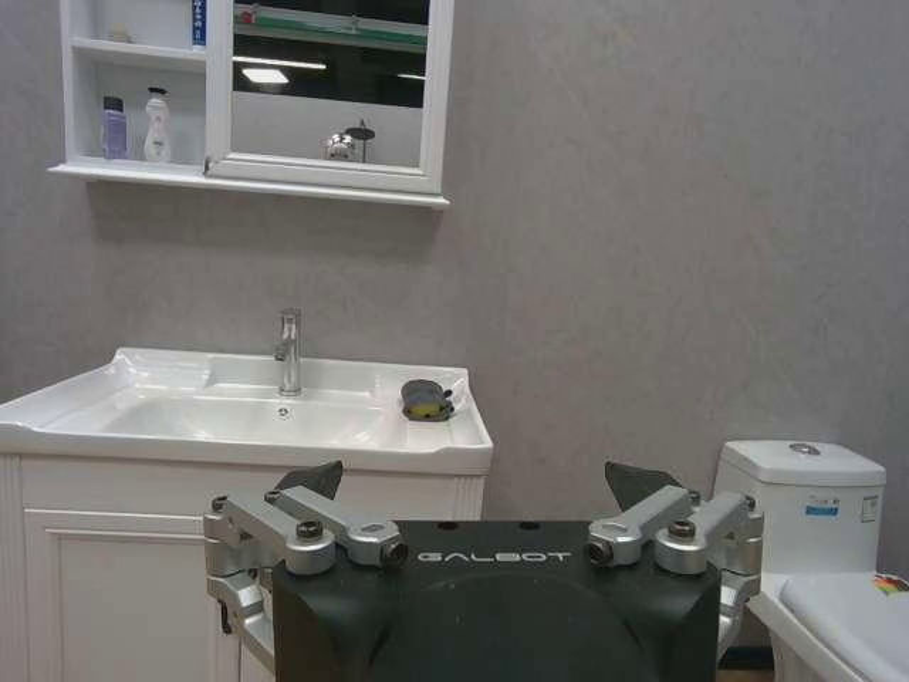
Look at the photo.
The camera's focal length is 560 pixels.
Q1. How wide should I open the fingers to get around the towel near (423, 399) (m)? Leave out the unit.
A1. 0.10

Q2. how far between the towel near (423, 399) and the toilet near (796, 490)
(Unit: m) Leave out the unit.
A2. 0.89

